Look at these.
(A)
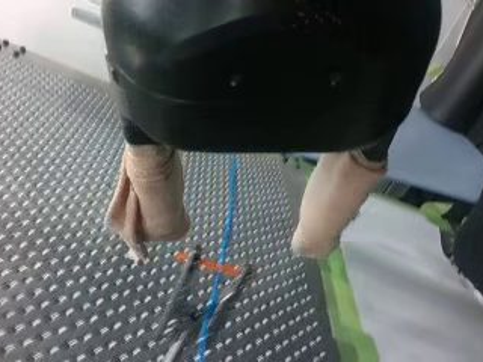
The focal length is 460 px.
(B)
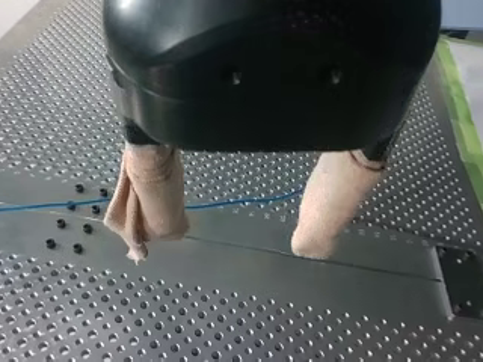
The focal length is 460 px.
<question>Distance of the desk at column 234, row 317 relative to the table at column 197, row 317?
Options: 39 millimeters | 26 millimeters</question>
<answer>39 millimeters</answer>
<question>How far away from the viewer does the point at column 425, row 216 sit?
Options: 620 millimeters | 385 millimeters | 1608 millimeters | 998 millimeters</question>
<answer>620 millimeters</answer>
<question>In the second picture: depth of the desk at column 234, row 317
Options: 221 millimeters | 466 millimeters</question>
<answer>466 millimeters</answer>
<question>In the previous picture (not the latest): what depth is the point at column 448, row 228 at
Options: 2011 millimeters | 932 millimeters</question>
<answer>932 millimeters</answer>
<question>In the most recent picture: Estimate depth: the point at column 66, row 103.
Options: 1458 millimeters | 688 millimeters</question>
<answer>688 millimeters</answer>
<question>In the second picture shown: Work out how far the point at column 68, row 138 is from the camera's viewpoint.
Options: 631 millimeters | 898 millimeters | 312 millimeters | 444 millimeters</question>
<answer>631 millimeters</answer>
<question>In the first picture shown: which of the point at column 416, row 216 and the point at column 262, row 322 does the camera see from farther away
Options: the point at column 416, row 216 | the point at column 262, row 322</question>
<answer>the point at column 416, row 216</answer>
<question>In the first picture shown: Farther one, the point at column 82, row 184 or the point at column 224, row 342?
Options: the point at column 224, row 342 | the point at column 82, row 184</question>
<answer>the point at column 82, row 184</answer>
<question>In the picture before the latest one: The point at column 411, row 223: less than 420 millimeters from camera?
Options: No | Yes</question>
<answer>No</answer>
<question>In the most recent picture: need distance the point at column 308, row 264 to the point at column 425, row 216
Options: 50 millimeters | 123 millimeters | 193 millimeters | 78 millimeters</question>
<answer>193 millimeters</answer>
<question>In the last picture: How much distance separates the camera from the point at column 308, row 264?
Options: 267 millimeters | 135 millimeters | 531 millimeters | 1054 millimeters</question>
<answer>531 millimeters</answer>
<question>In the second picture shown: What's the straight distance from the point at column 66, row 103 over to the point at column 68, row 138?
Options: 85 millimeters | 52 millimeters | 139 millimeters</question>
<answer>85 millimeters</answer>
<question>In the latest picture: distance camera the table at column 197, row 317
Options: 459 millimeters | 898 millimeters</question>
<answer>459 millimeters</answer>
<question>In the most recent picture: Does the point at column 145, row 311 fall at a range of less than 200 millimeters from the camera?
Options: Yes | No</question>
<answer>No</answer>
